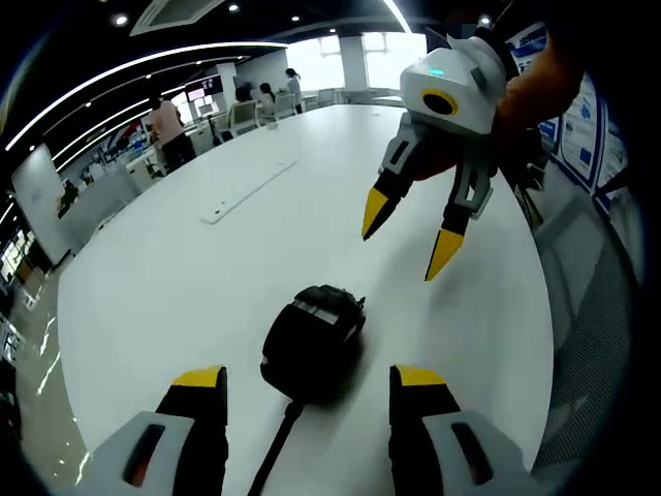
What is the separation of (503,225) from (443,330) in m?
0.269

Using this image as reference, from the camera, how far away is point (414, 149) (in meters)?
0.164

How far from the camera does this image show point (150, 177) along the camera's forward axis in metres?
2.159

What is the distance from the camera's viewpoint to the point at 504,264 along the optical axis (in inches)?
9.18

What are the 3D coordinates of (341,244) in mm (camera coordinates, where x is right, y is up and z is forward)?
(32, 24, 293)

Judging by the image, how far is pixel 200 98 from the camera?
2532 mm

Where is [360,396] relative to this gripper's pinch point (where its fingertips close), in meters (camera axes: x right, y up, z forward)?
(0.034, -0.057, 0.045)

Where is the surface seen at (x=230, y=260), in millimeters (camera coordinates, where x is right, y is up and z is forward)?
(-124, 1, 296)

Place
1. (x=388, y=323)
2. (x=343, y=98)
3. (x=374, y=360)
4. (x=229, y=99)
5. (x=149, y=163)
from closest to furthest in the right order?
1. (x=374, y=360)
2. (x=388, y=323)
3. (x=149, y=163)
4. (x=229, y=99)
5. (x=343, y=98)

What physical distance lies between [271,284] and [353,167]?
1.163 ft

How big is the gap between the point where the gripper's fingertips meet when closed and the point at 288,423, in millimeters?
90

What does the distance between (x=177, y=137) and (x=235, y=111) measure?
0.858m

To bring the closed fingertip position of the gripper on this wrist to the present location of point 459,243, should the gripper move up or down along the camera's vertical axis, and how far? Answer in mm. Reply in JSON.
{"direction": "up", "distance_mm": 74}

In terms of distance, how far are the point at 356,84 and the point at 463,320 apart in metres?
5.572

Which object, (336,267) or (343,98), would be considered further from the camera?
(343,98)

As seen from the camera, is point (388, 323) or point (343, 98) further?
point (343, 98)

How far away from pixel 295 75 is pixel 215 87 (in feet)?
5.446

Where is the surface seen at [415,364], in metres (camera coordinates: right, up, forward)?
(0.091, -0.095, 0.173)

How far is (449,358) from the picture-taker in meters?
0.169

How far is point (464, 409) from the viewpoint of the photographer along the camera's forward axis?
0.426 feet

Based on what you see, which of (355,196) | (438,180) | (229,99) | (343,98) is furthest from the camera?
(343,98)

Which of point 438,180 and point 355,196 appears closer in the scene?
point 355,196

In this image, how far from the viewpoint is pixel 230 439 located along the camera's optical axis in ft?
0.447

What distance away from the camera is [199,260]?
30.5cm

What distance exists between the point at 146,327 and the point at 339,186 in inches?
16.20

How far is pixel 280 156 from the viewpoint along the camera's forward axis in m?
0.591

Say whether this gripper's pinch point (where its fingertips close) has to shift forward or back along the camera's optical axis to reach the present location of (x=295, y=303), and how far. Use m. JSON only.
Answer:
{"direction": "forward", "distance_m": 0.027}
